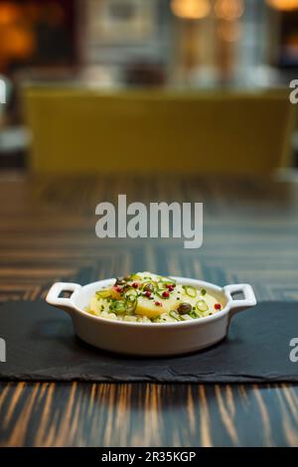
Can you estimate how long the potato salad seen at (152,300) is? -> I'd guess 109 mm.
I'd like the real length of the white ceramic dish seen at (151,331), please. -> 168 mm end to end.
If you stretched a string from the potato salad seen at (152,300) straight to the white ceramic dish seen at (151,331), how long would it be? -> Approximately 39 mm.
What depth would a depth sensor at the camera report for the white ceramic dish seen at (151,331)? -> 813 mm.
